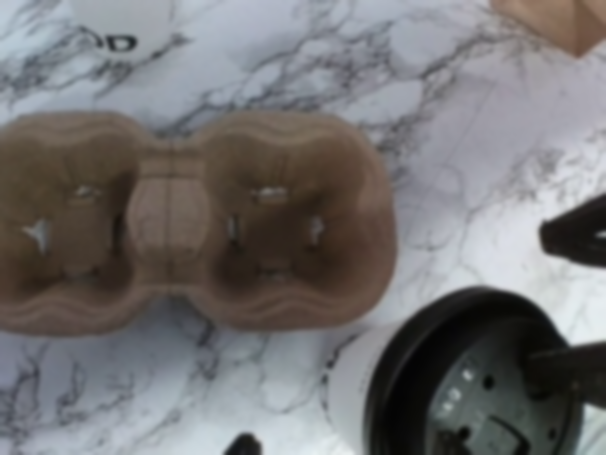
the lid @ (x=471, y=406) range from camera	10 cm
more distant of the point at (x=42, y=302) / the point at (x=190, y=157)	the point at (x=190, y=157)
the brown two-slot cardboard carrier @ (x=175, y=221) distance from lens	17 cm
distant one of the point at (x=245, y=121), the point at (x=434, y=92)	the point at (x=434, y=92)
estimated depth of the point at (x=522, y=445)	11 cm
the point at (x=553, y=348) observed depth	11 cm
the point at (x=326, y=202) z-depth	23 cm
